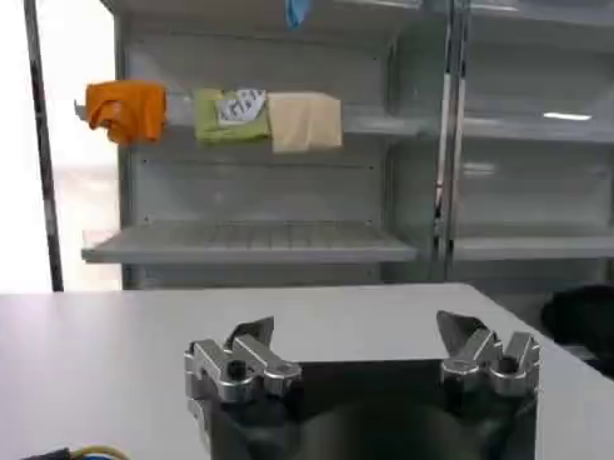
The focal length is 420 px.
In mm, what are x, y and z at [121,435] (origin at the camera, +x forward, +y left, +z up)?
(307, 132, -147)

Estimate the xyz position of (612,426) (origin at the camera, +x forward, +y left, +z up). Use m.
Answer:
(0.295, -0.238, -0.154)

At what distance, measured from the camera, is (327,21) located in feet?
4.209

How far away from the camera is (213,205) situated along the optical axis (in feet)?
4.955

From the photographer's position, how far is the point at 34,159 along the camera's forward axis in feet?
5.515

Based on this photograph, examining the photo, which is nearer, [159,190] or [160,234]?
[160,234]

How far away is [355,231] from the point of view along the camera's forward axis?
4.604ft

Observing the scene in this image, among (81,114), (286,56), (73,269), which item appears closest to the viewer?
(81,114)

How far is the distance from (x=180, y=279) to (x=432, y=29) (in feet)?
3.742

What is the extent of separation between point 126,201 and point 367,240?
0.838 metres

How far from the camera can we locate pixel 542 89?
5.037 ft

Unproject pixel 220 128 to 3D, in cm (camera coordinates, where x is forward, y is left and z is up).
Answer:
(109.5, 21.8, 26.1)

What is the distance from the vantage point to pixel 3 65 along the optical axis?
5.354ft

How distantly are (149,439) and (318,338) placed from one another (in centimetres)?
20.7

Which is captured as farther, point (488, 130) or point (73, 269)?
point (73, 269)

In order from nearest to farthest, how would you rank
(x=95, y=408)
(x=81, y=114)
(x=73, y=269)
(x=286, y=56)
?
(x=95, y=408), (x=81, y=114), (x=286, y=56), (x=73, y=269)

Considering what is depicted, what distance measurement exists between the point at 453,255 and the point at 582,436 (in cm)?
84.4

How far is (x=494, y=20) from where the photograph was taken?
3.952 feet

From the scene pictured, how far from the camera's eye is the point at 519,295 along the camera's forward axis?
1.596 m

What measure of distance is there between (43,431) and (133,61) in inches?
54.96

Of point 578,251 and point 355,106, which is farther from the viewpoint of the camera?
point 355,106

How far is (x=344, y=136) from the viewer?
1.164 meters

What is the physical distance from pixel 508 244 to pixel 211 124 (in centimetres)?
95.4
